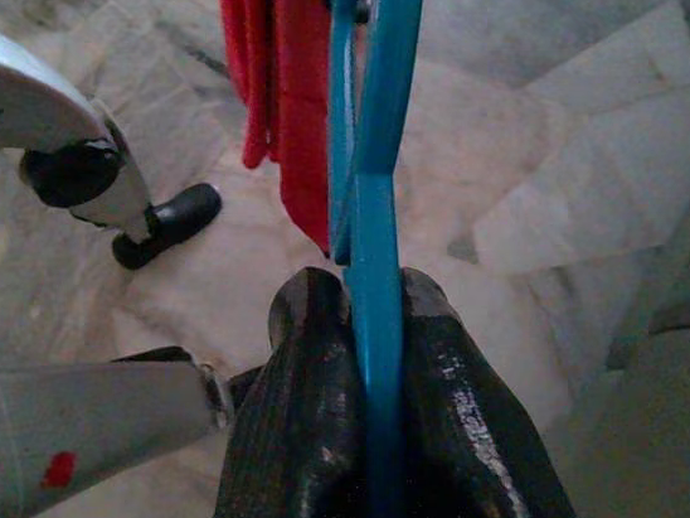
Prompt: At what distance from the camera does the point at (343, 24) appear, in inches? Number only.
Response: 5.7

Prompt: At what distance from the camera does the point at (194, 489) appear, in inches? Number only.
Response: 25.9

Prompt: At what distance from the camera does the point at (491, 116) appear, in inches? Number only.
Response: 29.1

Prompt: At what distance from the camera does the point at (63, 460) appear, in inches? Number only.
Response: 9.8

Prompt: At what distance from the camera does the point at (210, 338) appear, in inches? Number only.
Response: 27.3

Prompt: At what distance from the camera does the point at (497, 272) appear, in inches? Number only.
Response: 27.3

